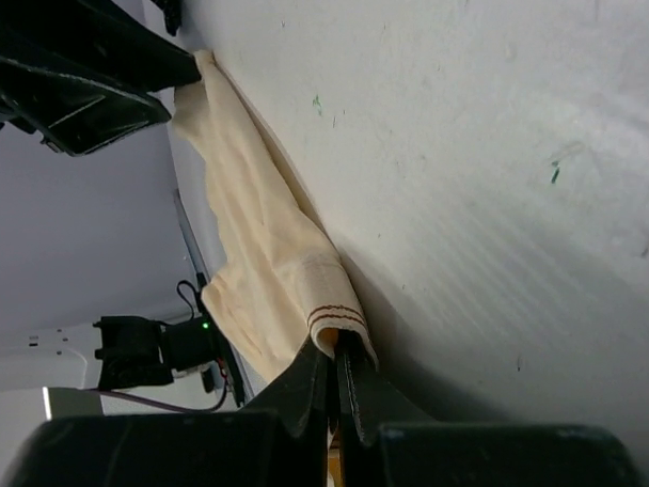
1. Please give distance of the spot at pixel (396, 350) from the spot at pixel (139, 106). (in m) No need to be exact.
They're about 0.20 m apart.
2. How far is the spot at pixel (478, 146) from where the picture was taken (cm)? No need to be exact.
Maybe 7 cm.
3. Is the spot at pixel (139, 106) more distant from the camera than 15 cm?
Yes.
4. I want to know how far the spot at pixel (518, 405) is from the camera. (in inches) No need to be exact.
3 in from the camera.
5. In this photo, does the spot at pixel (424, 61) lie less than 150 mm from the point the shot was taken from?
Yes.
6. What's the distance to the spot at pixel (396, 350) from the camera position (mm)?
I'd estimate 123 mm.
